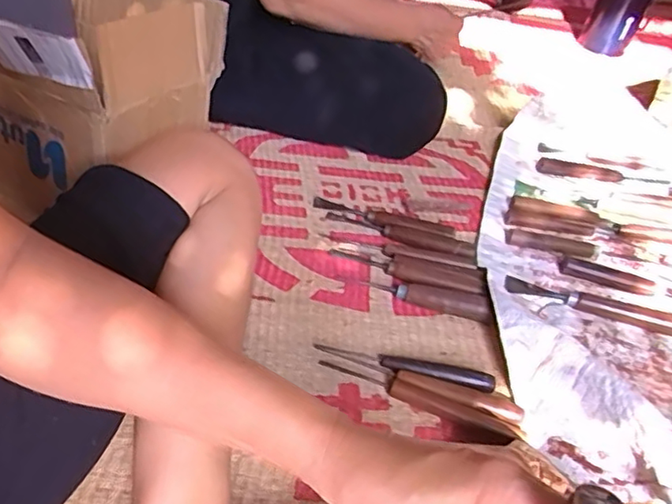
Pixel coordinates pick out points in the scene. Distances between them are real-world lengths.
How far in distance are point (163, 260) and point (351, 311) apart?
0.213m

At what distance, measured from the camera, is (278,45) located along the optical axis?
0.759 m

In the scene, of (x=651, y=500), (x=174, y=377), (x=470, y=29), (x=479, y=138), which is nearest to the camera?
(x=174, y=377)

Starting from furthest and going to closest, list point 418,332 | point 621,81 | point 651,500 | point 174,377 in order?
point 621,81 > point 418,332 > point 651,500 > point 174,377

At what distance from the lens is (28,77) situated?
0.525 meters

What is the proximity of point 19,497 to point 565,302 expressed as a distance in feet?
1.777

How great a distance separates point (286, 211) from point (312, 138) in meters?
0.163

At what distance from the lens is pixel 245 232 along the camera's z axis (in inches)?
19.24

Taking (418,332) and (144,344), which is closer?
(144,344)

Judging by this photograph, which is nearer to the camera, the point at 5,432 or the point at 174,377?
the point at 174,377

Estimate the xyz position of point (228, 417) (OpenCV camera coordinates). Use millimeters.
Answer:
(-53, 81, 285)

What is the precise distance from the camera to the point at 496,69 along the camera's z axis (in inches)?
45.24

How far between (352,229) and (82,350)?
44.3 centimetres

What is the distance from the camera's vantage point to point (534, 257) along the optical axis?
2.306 feet

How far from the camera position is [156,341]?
0.964 feet

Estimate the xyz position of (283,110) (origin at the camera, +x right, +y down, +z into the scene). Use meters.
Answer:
(-0.073, -0.197, 0.813)

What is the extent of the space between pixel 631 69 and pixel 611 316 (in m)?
0.800

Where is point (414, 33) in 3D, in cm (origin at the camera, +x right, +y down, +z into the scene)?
(11.9, -33.1, 90.1)

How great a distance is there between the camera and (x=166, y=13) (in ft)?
1.801

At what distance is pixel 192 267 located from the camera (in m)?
0.450

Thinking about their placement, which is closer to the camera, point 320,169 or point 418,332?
point 418,332

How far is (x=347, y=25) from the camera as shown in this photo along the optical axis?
0.794 m

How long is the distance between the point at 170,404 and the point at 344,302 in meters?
0.334
